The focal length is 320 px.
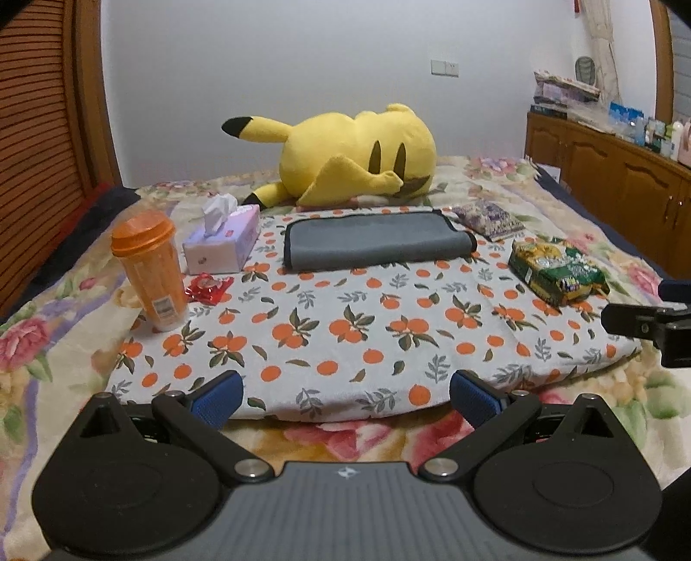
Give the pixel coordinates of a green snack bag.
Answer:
(556,269)

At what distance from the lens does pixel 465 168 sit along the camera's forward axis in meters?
1.012

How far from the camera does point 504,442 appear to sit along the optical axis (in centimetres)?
6.8

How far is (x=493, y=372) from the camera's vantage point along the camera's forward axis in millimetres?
297

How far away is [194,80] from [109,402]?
193.5cm

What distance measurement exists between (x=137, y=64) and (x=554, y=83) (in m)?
2.458

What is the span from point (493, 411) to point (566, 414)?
0.087ft

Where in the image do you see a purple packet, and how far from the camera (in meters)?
(490, 220), 0.567 meters

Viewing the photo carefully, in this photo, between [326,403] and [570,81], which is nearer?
[326,403]

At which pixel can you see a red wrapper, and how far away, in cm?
(209, 288), 42.1 cm

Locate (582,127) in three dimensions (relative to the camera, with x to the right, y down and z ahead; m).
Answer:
(1.219, -0.898, 1.162)

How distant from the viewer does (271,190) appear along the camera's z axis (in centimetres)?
76.4

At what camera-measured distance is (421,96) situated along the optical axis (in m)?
1.544

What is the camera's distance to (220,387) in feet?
0.388

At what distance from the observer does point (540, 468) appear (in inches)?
2.06

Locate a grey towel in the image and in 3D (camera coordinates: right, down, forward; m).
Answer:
(375, 246), at (0.041, -0.080, 0.485)

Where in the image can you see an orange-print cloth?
(345, 336)

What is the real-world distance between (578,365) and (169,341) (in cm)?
49.8

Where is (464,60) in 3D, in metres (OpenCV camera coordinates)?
(0.676, -1.396, 1.406)

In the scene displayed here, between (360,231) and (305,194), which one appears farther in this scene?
(305,194)

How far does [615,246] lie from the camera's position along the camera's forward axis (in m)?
0.593

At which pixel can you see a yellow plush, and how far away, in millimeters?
(350, 162), 626 millimeters

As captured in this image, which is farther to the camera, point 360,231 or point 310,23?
point 310,23
